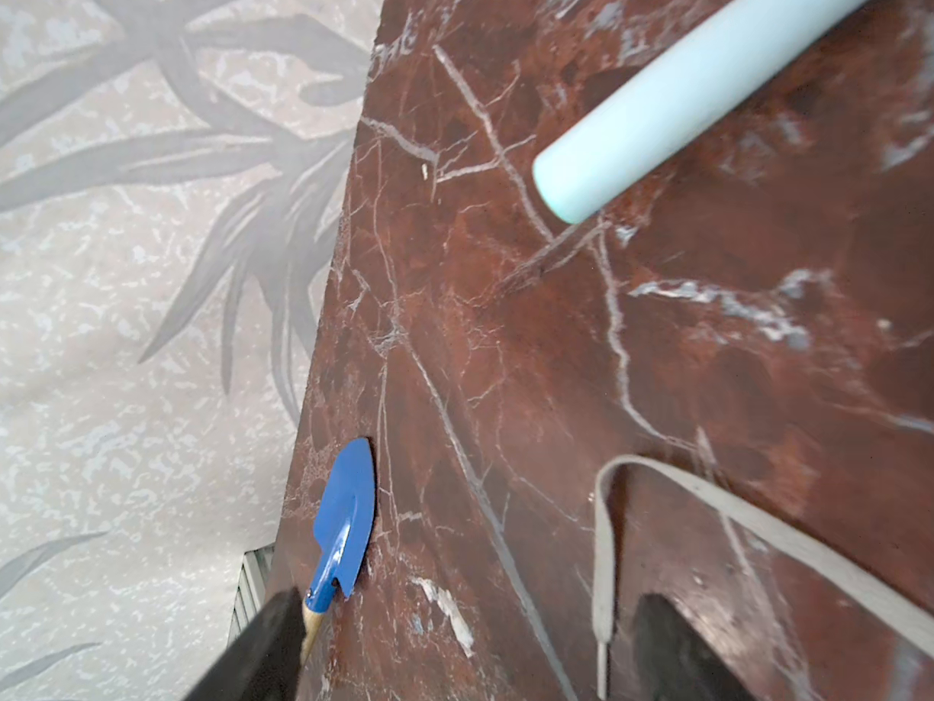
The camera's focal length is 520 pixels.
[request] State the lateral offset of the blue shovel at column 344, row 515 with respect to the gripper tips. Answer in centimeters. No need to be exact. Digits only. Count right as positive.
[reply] -7
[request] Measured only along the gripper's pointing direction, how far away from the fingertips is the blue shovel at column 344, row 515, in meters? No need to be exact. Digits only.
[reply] 0.19
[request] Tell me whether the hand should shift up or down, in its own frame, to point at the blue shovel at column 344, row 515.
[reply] down
